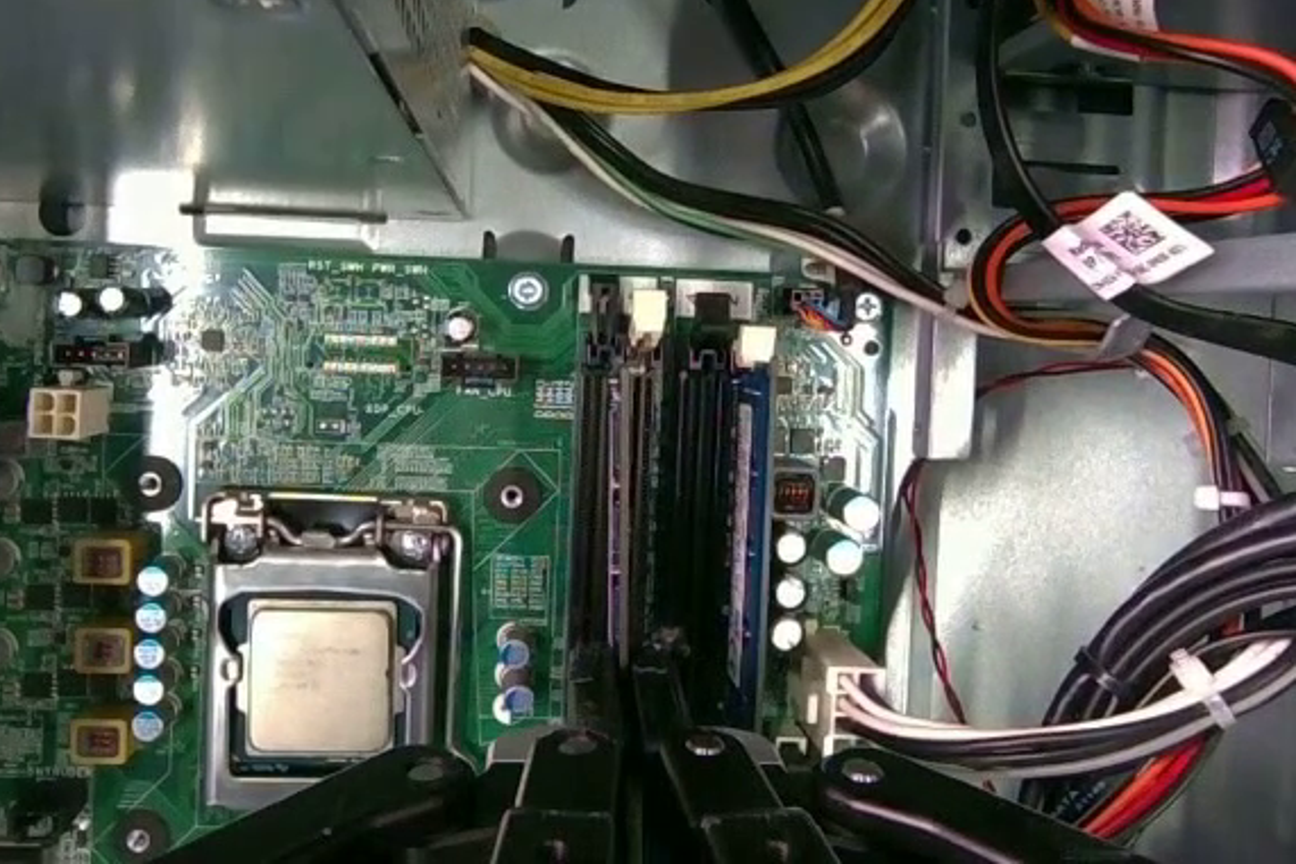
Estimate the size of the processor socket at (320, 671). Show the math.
Physical size ≈ 3.2 cm
Edge pixels: (320, 602), (320, 756)
Size in pixels = 756 - 602 = 154 px
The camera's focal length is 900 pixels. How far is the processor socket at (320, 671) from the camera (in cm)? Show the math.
Depth = focal length * physical size / size in pixels = 900 * 3.2 / 154 = 18.7 cm
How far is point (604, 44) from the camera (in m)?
0.201
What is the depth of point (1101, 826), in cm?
14.5
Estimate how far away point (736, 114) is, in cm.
20.1
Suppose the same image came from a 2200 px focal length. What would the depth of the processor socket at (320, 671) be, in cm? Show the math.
Depth = focal length * physical size / size in pixels = 2200 * 3.2 / 154 = 45.7 cm
